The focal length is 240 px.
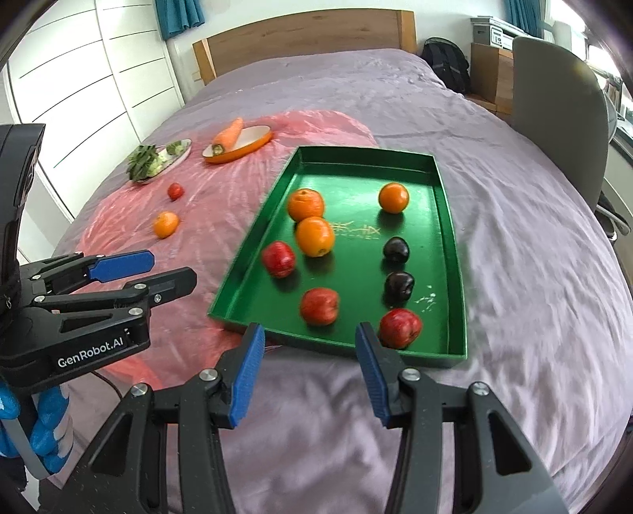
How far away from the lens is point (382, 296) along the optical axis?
222mm

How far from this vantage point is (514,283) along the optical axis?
19.3 cm

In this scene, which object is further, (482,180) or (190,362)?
(482,180)

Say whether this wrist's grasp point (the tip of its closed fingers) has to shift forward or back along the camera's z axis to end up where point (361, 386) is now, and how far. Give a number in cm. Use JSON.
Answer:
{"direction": "forward", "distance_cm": 4.7}

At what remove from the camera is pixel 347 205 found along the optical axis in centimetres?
30.5

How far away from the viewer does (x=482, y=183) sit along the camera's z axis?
0.960 ft

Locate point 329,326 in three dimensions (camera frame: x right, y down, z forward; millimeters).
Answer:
(19, 54, 212)

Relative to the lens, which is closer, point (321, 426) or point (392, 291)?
point (321, 426)

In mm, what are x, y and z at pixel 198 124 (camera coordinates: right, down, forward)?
(-395, -507, 705)

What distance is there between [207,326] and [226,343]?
0.108 ft

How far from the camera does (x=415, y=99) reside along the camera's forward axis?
0.61 metres

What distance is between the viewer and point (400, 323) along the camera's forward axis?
0.18 m

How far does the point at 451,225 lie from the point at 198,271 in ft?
0.96

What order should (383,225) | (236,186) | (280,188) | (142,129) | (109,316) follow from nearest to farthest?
(109,316)
(383,225)
(280,188)
(236,186)
(142,129)

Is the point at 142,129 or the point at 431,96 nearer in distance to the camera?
the point at 431,96

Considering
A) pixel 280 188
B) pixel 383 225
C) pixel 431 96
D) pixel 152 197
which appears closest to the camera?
pixel 383 225

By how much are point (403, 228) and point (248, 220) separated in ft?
0.65

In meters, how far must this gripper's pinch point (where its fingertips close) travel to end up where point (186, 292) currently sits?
0.09

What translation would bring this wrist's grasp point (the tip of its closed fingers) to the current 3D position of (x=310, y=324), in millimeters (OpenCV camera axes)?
(0, 17, 86)

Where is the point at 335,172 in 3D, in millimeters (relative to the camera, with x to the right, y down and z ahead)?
(41, -144, 357)

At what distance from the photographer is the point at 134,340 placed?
85 mm

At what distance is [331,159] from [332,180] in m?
0.05

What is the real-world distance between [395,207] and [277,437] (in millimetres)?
264

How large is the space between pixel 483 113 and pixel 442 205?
60.4 cm

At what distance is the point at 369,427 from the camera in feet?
0.48

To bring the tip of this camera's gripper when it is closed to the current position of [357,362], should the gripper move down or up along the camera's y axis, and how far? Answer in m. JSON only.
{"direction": "down", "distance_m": 0.044}

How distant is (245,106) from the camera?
735 millimetres
